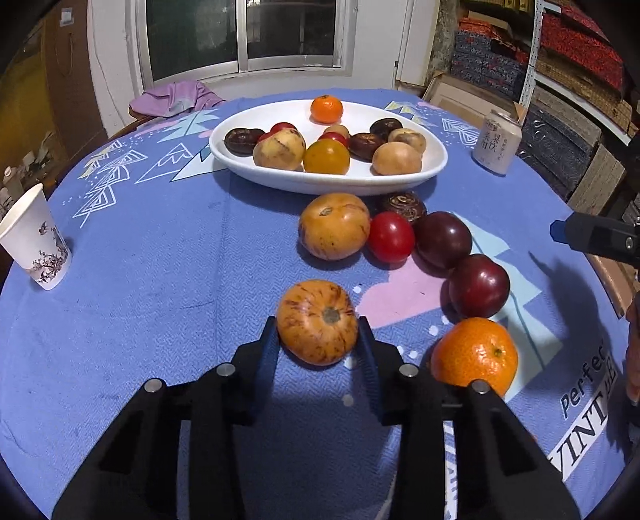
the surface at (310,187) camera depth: 166 mm.
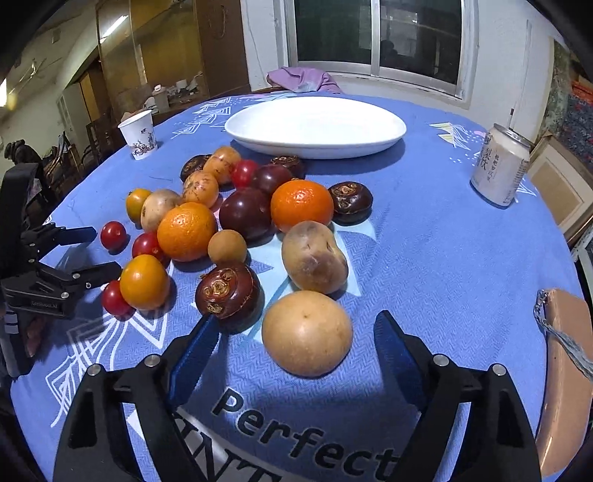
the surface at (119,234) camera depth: 175 mm.
